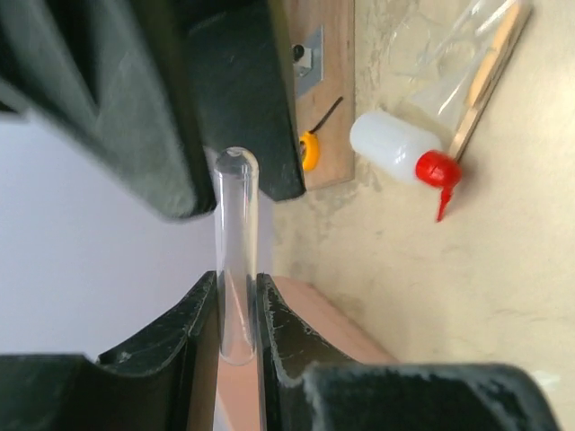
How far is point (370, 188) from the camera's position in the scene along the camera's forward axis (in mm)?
531

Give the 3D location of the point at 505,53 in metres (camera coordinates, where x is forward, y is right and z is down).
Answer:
(0.359, 0.193, -0.145)

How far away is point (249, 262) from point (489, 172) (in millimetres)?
335

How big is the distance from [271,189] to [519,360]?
309 millimetres

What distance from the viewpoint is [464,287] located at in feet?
1.283

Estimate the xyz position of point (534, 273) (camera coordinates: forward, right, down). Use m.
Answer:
(0.334, 0.203, 0.048)

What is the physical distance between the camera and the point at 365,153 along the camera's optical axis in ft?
1.538

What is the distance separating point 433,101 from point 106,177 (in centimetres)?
53.4

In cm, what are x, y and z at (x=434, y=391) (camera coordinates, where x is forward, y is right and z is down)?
(3.3, 1.2, 1.5)

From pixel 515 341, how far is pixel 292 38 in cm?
62.6

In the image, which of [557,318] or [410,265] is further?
[410,265]

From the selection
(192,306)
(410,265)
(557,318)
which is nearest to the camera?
(192,306)

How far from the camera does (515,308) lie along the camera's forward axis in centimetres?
34.6

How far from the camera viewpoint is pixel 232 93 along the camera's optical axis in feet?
0.479

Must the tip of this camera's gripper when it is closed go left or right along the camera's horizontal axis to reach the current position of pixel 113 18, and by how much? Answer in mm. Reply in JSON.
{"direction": "left", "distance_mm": 20}

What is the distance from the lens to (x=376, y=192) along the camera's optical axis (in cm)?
51.8

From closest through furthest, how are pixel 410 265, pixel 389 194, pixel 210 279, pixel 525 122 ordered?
1. pixel 210 279
2. pixel 525 122
3. pixel 410 265
4. pixel 389 194

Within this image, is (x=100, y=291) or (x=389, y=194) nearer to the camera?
(x=389, y=194)

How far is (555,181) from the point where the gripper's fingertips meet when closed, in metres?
0.297

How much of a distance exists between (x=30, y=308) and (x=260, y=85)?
628mm

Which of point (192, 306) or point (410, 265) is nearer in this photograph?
point (192, 306)

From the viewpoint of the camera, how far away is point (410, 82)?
0.478 metres

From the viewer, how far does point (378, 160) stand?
445 millimetres

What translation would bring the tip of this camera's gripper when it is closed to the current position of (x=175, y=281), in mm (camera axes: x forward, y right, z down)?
(549, -187, 96)

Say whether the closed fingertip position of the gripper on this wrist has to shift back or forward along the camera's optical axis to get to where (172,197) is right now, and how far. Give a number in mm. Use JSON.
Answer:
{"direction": "back", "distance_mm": 60}

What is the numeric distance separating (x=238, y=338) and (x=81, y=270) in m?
0.602

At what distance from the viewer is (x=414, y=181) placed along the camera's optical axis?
41.6cm
